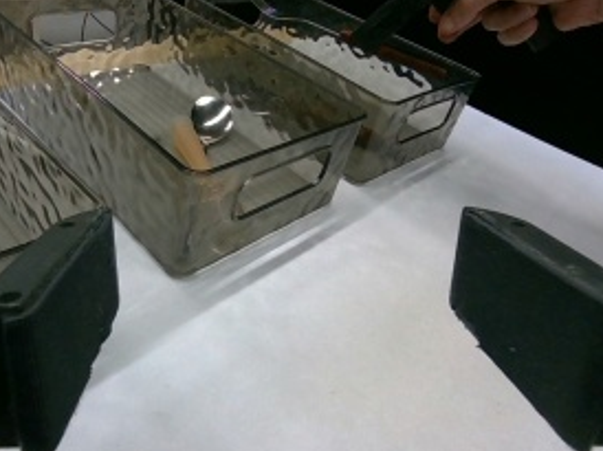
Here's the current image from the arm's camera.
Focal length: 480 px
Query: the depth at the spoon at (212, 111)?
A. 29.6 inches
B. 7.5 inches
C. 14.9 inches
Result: C
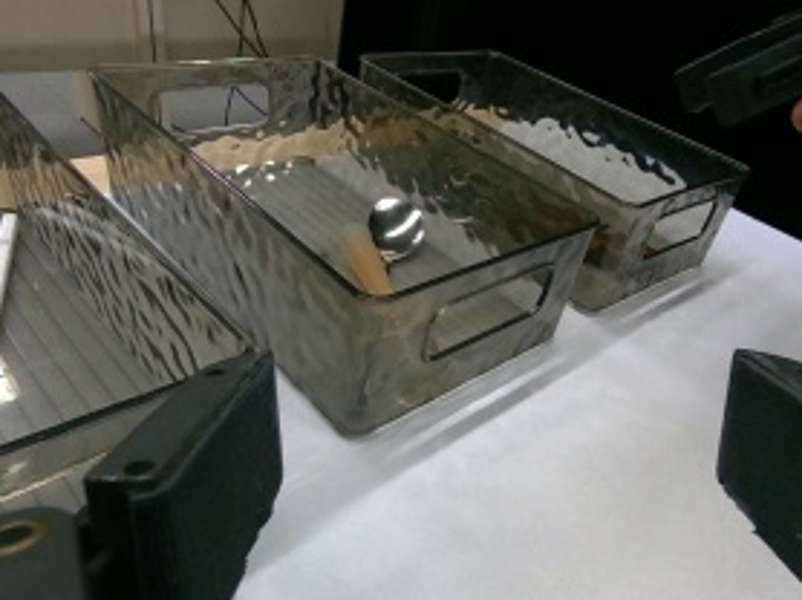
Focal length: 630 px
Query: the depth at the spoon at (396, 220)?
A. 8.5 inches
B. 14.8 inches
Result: B
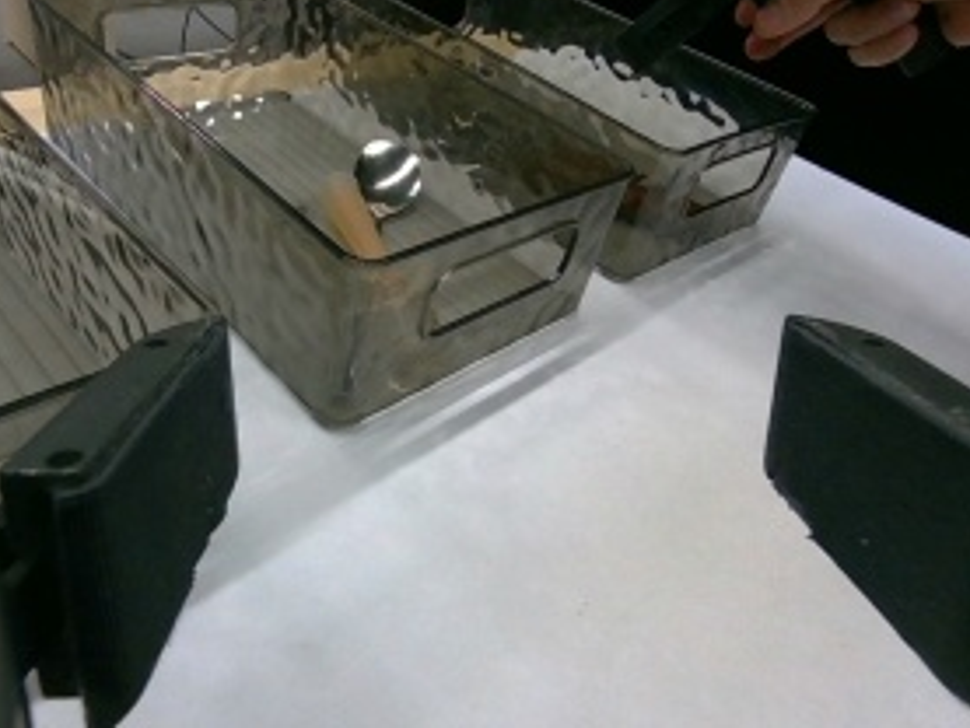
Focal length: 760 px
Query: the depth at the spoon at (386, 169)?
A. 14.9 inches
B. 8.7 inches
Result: A
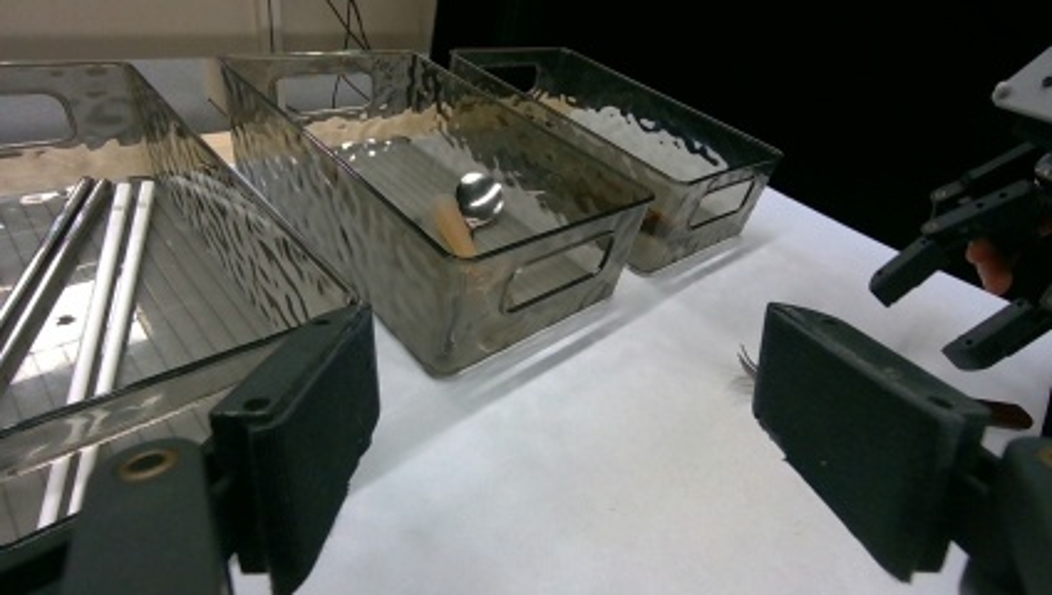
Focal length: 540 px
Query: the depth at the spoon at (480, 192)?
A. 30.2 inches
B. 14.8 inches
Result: B
